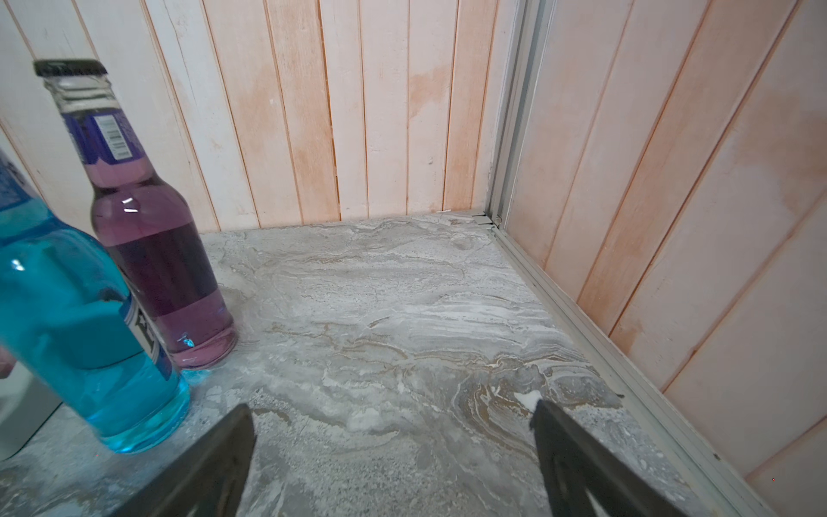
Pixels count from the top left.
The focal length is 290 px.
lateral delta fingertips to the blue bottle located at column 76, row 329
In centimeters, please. 16.9 cm to the left
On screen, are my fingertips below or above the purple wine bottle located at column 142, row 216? below
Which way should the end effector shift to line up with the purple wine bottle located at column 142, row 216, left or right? left
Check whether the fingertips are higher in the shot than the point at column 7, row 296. no
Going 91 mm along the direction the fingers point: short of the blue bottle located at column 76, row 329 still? no
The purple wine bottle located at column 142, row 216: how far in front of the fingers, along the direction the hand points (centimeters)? about 11.2 cm
